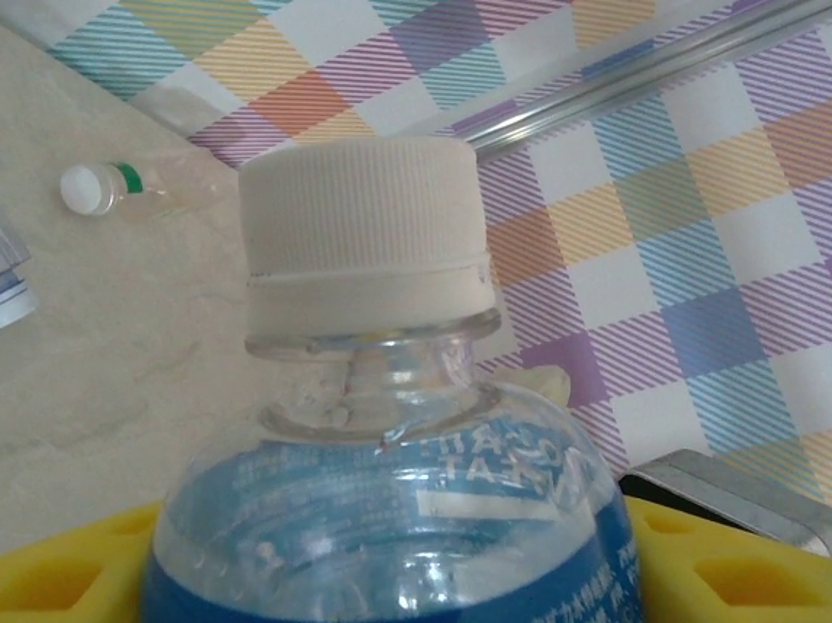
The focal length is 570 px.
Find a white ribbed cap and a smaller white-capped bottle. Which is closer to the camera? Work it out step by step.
White ribbed cap: pixel (363, 231), depth ≈ 7.6 cm
Smaller white-capped bottle: pixel (154, 185), depth ≈ 48.5 cm
Compare the depths: 7.6 < 48.5
Answer: white ribbed cap
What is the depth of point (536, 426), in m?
0.078
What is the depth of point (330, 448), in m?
0.071
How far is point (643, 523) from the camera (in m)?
0.079
